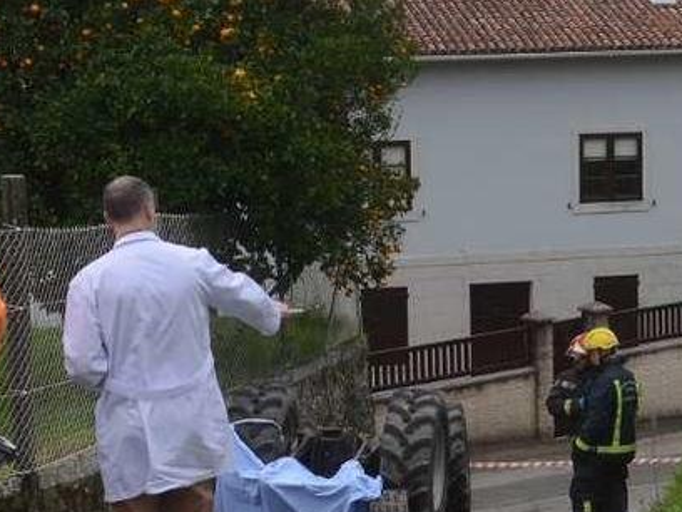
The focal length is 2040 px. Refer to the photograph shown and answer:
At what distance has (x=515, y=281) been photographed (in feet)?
131

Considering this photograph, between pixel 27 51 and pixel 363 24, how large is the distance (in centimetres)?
366

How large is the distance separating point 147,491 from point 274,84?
11.8 m

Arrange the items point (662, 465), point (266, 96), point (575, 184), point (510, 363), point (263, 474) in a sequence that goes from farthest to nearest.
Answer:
point (575, 184) > point (510, 363) > point (662, 465) > point (266, 96) > point (263, 474)

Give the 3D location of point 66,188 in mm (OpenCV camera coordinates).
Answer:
(-2557, -631, 18934)

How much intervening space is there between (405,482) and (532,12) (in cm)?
2774

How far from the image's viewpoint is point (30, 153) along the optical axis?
1902 centimetres

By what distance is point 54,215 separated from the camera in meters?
19.2

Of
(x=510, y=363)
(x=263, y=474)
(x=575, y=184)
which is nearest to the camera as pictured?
(x=263, y=474)

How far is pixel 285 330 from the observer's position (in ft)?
69.3

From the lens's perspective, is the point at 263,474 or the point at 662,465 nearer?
the point at 263,474

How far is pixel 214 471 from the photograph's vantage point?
7.88 metres

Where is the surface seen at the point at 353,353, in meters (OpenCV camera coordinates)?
(0.16, 1.23, 25.77)

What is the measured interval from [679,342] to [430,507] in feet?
73.0

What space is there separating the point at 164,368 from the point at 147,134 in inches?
431

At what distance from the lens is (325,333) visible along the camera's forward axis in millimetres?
24153

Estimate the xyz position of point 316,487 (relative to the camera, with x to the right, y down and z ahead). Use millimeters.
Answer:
(-151, 1450, 12763)

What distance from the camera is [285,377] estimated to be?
20.5m

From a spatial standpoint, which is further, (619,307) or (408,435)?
(619,307)

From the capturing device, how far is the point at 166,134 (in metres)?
18.5

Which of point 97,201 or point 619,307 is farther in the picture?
point 619,307

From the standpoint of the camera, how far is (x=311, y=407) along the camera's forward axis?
21660 mm

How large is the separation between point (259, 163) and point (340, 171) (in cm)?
116
